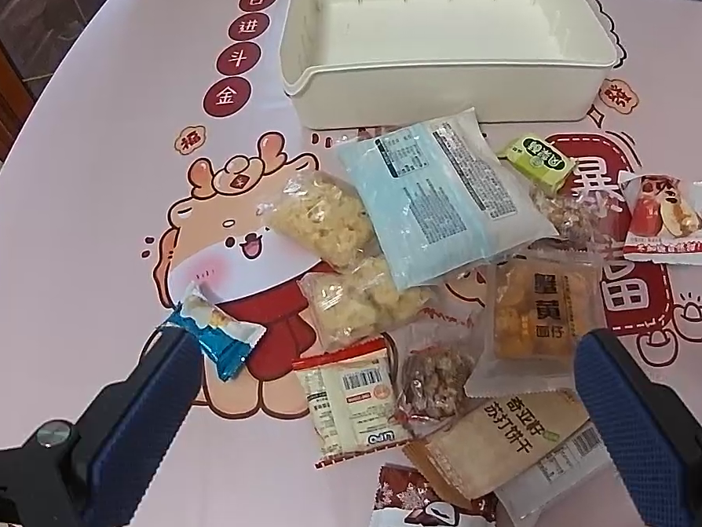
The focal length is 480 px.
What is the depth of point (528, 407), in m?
0.300
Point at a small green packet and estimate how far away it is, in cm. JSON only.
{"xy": [535, 162], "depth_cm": 42.0}
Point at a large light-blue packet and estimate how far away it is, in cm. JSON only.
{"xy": [442, 203], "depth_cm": 35.3}
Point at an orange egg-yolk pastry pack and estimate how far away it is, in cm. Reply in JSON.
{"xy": [535, 309], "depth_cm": 31.1}
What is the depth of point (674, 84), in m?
0.505
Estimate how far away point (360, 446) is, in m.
0.291
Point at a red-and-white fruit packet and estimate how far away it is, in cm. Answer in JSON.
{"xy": [674, 222], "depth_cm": 34.4}
